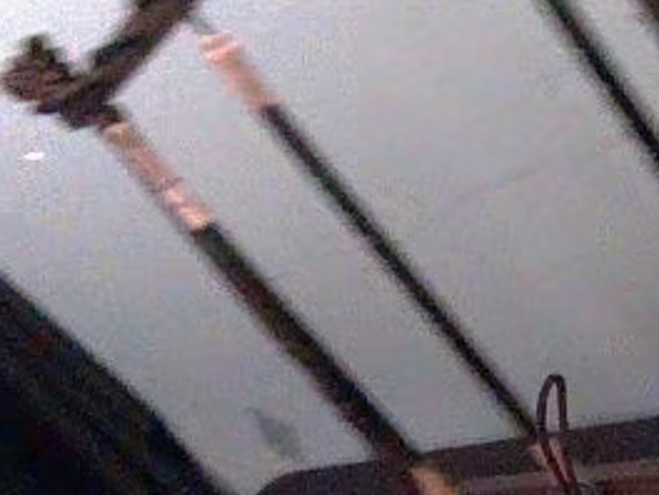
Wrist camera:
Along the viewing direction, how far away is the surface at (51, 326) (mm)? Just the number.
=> 1092
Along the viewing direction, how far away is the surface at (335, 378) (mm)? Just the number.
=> 425
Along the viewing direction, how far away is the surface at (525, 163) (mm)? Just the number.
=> 524
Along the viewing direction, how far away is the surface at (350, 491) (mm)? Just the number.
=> 832
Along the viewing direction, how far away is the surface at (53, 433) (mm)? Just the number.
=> 1080
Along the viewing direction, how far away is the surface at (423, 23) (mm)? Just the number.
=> 505
